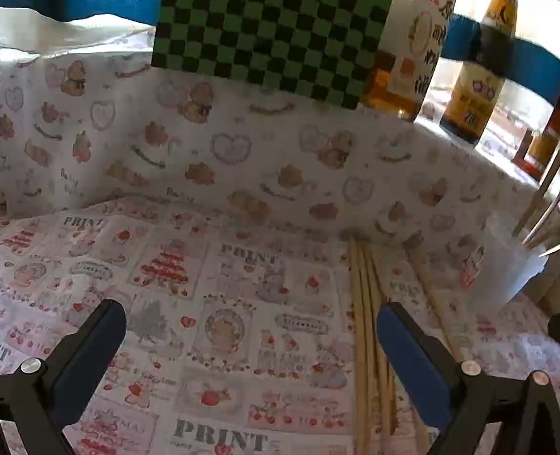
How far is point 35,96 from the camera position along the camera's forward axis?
8.22 inches

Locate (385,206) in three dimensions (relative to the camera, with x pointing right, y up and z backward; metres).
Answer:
(0.116, 0.022, -0.311)

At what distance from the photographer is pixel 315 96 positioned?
0.733ft

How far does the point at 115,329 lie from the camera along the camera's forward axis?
0.298 ft

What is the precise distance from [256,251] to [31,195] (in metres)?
0.296

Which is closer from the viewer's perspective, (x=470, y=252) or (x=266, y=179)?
(x=266, y=179)

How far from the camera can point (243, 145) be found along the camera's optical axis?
25.8cm

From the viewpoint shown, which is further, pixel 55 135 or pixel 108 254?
pixel 55 135

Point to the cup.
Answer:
[513,259]

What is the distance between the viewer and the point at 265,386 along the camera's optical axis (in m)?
0.173

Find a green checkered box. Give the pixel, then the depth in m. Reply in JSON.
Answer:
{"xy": [275, 19], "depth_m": 0.180}

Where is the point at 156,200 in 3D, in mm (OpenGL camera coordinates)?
(-127, 28, -291)

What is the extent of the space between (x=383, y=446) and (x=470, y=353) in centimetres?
15.2

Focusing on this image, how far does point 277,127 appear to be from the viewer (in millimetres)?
251

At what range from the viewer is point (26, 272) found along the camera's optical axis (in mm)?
180

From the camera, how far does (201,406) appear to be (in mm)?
149

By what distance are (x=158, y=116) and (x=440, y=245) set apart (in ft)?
1.185

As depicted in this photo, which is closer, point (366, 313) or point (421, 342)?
point (421, 342)

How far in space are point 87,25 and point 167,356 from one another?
0.323 m
